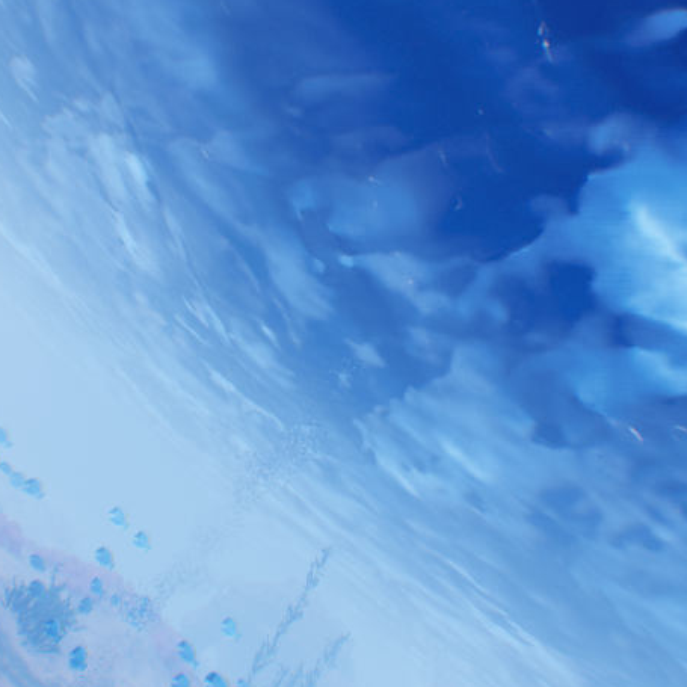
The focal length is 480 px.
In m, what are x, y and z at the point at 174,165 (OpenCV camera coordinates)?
(-5.01, -5.27, 13.50)

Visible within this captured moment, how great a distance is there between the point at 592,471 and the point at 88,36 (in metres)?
16.8

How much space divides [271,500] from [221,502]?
2628 cm

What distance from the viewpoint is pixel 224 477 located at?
48597 mm

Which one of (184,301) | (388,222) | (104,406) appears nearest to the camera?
(388,222)

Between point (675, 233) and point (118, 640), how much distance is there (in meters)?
23.5

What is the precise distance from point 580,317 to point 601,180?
9.35 ft

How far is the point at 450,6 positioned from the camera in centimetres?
657

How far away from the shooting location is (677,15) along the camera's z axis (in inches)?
215

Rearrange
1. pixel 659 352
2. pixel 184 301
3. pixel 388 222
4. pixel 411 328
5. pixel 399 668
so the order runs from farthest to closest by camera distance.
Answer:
pixel 399 668
pixel 184 301
pixel 411 328
pixel 388 222
pixel 659 352

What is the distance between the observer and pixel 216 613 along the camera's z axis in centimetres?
4004

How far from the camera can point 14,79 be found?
1552 cm

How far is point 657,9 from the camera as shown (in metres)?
5.50

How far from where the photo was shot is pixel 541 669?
89.3 ft

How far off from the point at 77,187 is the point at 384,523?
2165 cm

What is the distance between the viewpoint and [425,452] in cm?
1718

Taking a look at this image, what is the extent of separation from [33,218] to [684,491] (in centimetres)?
3077

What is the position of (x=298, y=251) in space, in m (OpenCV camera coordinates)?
(-1.28, -2.55, 12.98)

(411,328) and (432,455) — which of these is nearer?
(411,328)

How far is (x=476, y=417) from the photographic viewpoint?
13738 mm

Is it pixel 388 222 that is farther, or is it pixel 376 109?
pixel 388 222

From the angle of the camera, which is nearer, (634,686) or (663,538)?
(663,538)

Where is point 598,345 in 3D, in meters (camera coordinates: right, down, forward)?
(4.72, -0.02, 9.50)
